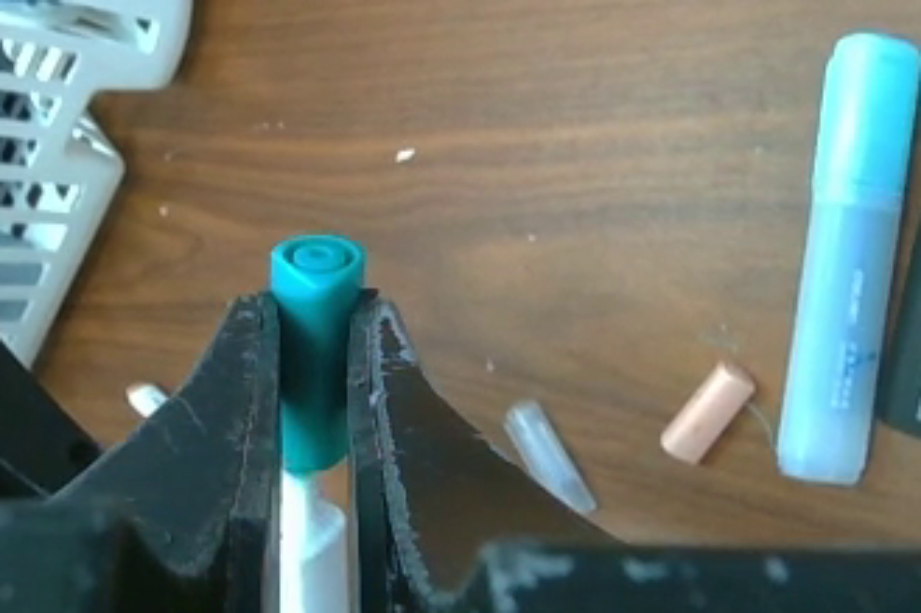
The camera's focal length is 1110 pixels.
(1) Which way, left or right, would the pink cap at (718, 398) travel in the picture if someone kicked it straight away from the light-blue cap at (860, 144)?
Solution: left
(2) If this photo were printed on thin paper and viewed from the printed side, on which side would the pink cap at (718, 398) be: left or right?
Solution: right
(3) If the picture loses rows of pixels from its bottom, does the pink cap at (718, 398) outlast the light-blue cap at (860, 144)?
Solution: no
